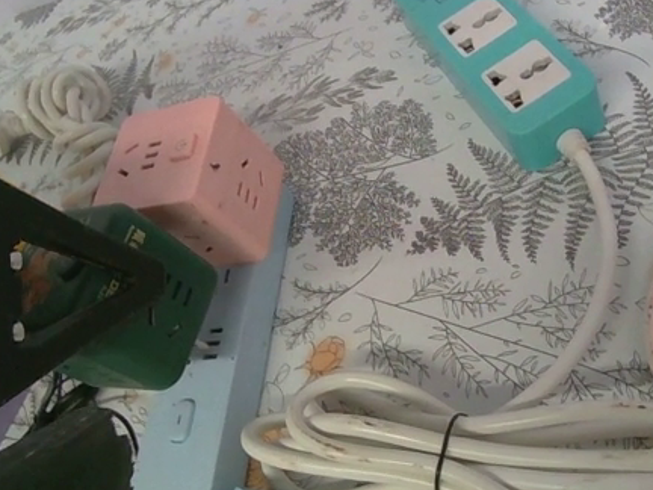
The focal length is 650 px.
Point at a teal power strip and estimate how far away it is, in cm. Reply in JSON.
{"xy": [526, 85], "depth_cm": 31.2}
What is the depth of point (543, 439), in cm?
23.1
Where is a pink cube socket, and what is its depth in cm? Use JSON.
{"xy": [192, 170], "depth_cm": 28.2}
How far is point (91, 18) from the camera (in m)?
0.570
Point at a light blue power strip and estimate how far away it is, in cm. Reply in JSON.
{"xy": [192, 463], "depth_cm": 27.7}
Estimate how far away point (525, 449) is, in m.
0.225
